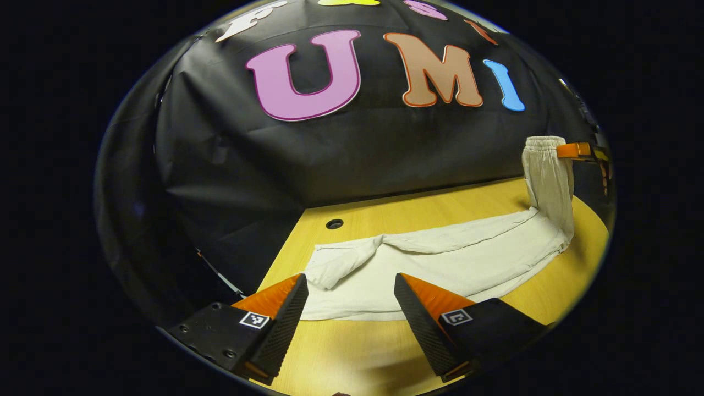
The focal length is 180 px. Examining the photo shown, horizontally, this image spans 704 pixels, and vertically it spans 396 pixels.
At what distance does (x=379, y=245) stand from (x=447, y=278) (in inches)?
6.44

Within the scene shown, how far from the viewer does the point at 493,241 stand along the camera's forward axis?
0.265m

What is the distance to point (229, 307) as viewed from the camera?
0.202 feet

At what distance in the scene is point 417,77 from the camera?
0.333 metres

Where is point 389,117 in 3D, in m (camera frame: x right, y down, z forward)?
(0.100, -0.249, 0.402)

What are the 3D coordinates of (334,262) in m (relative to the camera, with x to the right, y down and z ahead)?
(-0.032, 0.126, 0.305)

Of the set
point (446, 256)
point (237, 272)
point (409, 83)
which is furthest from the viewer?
point (237, 272)

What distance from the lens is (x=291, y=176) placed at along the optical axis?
1.643 feet

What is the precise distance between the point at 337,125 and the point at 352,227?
30.9 centimetres

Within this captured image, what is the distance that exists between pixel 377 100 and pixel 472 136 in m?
0.327

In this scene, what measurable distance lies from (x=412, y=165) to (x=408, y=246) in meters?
0.290

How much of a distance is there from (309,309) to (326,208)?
0.421 meters

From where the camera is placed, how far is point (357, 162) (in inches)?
19.02

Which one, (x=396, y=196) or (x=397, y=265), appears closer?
(x=397, y=265)

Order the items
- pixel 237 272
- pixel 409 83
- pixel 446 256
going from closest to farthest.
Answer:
1. pixel 446 256
2. pixel 409 83
3. pixel 237 272

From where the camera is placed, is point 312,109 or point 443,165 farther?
point 443,165

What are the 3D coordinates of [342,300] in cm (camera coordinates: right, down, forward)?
(-1.4, 18.4, 24.8)

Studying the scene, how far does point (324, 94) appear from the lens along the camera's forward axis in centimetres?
35.7

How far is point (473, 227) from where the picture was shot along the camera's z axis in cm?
32.9

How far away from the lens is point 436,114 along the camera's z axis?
15.56 inches

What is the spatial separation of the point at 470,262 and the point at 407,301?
0.760 ft

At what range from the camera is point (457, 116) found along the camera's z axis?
0.394 metres

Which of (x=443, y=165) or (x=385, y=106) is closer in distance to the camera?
(x=385, y=106)
